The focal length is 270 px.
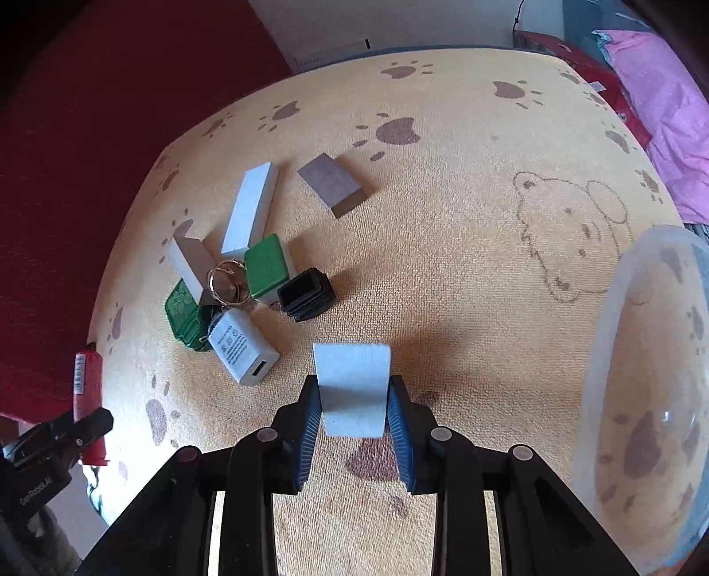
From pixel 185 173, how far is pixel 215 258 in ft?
0.712

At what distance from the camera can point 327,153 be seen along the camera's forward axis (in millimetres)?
209

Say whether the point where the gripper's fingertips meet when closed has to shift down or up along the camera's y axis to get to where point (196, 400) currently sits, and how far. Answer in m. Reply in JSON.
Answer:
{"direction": "down", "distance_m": 0.033}

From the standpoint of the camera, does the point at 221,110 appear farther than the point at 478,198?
Yes

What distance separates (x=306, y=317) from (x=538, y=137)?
23.4cm

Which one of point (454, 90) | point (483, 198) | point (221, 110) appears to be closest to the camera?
point (483, 198)

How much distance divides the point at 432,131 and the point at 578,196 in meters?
0.127

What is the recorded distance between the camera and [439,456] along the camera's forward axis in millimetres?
70

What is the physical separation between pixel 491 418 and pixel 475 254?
92 mm

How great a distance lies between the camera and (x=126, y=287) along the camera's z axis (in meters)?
0.275

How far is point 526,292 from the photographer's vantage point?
0.132 m

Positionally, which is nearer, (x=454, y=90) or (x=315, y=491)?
(x=315, y=491)

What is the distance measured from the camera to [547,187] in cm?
14.2

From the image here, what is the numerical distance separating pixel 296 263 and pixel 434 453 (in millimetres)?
149

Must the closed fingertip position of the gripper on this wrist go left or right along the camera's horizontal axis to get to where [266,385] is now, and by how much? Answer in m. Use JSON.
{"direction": "left", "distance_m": 0.058}

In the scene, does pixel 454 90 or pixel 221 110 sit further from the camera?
pixel 221 110

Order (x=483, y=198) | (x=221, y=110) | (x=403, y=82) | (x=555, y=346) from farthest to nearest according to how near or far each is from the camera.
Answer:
(x=221, y=110)
(x=403, y=82)
(x=483, y=198)
(x=555, y=346)

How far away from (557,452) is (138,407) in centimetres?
34.9

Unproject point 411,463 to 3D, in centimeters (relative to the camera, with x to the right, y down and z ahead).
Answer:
(1.6, 4.4, 7.0)

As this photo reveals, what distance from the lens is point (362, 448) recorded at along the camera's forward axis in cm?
13.6

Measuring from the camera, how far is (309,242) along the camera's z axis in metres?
0.185

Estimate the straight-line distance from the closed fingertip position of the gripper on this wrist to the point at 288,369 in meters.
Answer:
0.054

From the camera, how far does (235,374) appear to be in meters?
0.151

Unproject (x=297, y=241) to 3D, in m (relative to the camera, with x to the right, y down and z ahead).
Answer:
(-0.042, -0.051, 0.189)

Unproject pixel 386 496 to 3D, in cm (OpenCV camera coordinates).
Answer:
(1.7, 10.0, 12.4)

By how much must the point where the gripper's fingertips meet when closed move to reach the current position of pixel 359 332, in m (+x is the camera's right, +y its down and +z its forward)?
(0.001, -0.025, 0.026)

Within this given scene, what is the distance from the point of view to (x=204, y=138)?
12.83 inches
